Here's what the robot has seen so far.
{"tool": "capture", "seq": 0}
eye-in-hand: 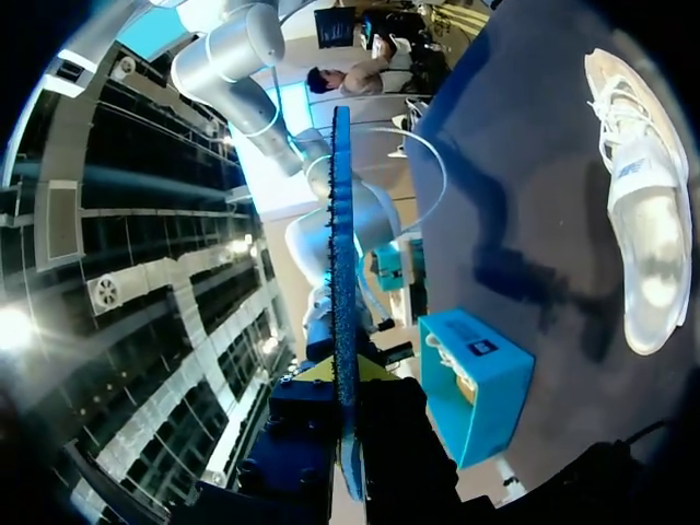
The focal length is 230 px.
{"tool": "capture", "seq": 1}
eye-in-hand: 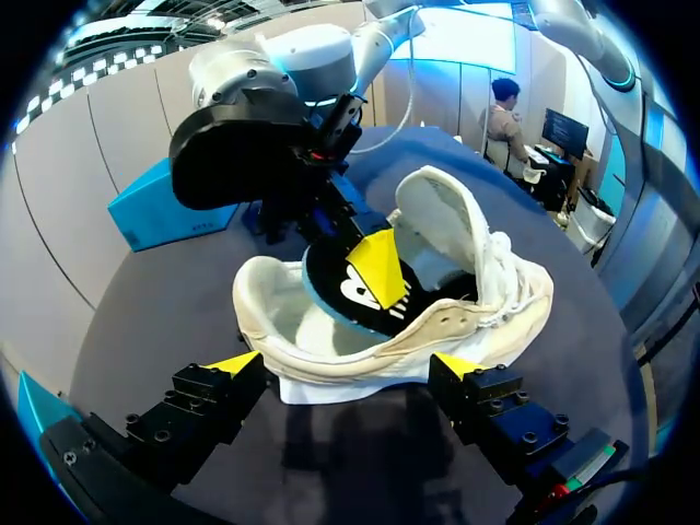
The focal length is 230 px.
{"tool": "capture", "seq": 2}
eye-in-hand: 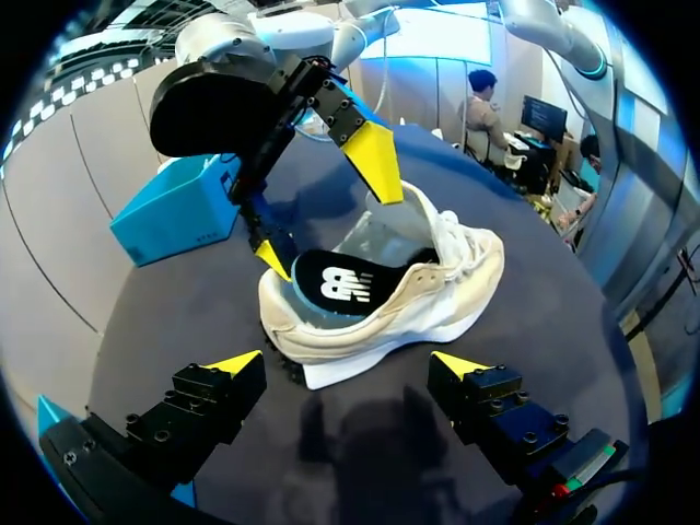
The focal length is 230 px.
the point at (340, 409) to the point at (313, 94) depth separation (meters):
0.08
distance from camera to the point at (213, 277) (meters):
0.34
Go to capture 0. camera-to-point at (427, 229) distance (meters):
0.86
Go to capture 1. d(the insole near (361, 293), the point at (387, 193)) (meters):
0.32
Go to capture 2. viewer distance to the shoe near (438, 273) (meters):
0.16
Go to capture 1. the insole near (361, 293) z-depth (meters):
0.13
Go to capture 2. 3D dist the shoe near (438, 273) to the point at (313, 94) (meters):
0.15
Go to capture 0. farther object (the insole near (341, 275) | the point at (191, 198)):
point at (191, 198)
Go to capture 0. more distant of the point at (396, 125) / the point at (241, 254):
point at (241, 254)
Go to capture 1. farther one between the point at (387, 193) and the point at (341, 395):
point at (387, 193)
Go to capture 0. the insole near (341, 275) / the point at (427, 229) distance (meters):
0.85
